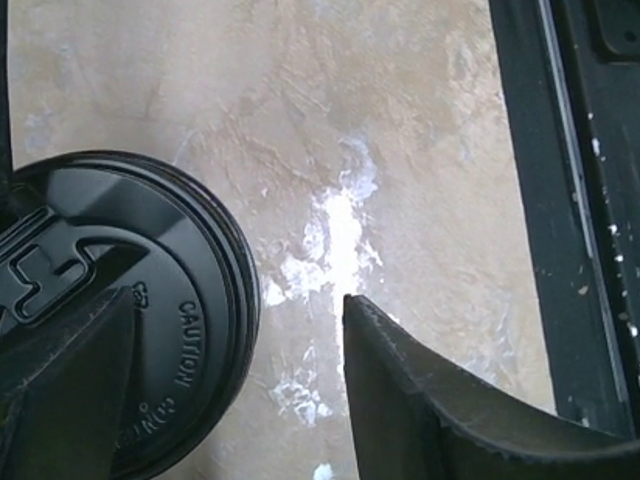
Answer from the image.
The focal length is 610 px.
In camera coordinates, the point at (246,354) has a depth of 6.5 in.
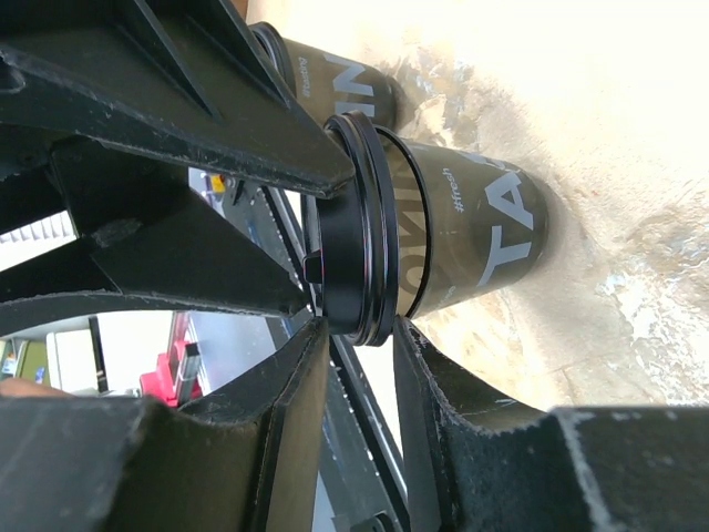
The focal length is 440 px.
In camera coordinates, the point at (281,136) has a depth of 4.6 in.
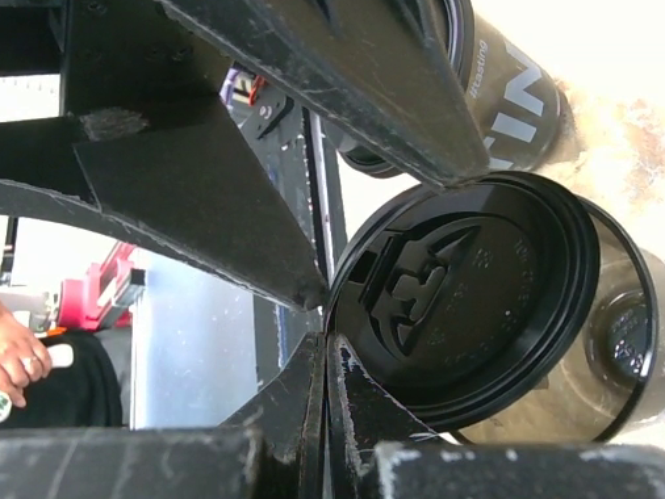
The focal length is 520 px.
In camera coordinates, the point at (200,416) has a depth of 23.4 in.
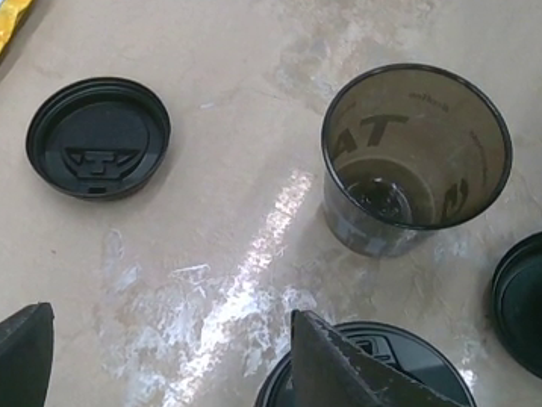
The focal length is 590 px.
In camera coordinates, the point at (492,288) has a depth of 13.9 in.
